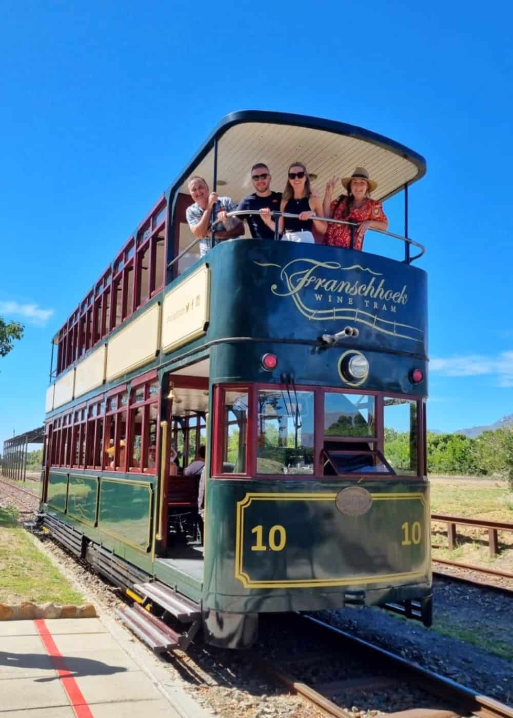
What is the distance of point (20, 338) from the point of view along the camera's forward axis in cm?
2270

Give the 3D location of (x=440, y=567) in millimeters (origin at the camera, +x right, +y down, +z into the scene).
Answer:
(3001, 3411, 11141)

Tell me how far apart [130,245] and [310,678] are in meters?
5.85

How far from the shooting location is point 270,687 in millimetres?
5168

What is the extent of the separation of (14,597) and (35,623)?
4.46 ft

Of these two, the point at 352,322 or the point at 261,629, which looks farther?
the point at 261,629

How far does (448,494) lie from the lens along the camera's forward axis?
76.8 feet

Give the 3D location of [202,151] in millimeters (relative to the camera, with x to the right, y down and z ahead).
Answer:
(-507, -1963, 6457)

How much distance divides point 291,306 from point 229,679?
302cm

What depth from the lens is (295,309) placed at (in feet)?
18.3

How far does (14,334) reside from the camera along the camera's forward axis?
73.9 ft

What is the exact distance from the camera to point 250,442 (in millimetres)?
5348

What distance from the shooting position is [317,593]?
5203mm

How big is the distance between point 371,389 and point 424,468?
0.97m

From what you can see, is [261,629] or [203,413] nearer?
[261,629]

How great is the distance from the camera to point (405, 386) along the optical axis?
6.01 metres

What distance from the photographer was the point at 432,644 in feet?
21.6

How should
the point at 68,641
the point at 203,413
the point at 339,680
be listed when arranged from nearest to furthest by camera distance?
the point at 339,680 → the point at 68,641 → the point at 203,413

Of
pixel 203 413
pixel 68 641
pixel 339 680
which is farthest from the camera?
pixel 203 413

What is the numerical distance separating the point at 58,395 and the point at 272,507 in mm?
10636

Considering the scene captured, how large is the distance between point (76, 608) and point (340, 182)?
211 inches

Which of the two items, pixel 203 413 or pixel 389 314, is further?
pixel 203 413

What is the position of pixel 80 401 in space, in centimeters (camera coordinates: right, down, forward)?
(-307, 74, 1189)
